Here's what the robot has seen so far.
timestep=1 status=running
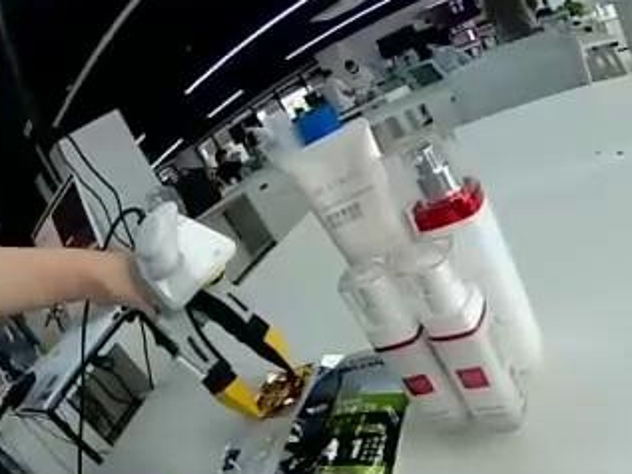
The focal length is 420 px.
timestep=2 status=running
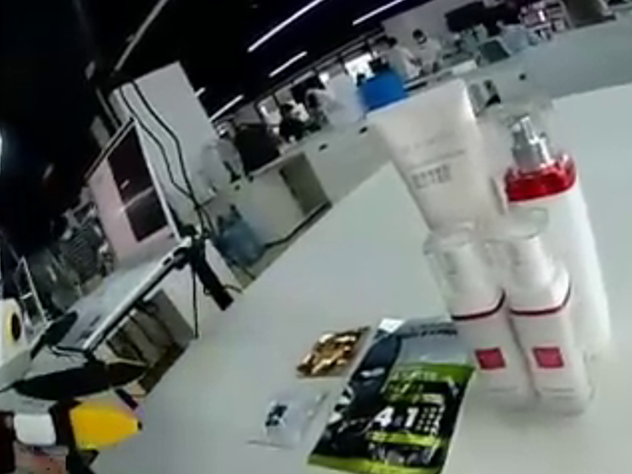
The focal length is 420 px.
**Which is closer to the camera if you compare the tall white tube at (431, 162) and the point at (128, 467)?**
The tall white tube at (431, 162).

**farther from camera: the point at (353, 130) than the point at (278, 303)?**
Yes.

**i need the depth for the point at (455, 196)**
22 cm.

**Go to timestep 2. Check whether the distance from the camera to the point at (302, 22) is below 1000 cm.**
Yes.

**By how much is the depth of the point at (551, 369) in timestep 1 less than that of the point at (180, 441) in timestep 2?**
18 cm.

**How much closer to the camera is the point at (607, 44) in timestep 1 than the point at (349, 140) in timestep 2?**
94 cm.

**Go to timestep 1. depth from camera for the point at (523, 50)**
107 cm.

